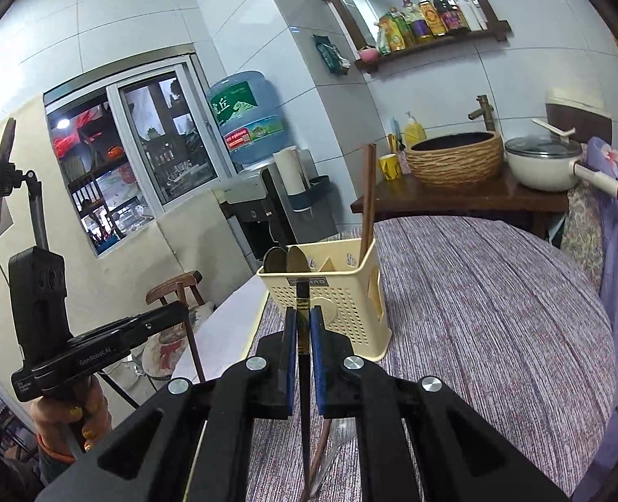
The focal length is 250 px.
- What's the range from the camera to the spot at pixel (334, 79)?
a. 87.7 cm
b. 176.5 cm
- a
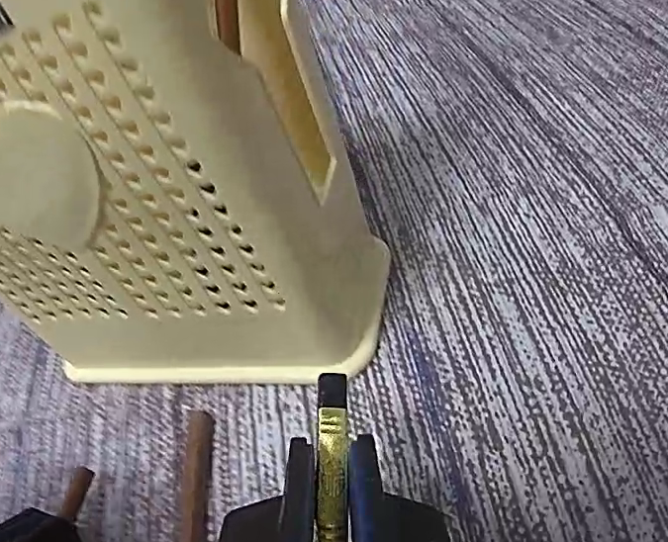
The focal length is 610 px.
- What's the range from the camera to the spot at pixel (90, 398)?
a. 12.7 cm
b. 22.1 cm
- b
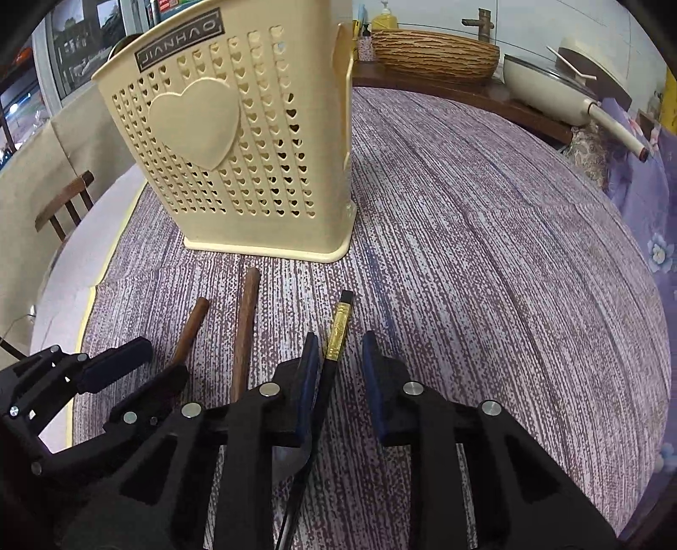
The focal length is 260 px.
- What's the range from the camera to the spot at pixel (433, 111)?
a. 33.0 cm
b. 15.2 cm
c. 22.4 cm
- a
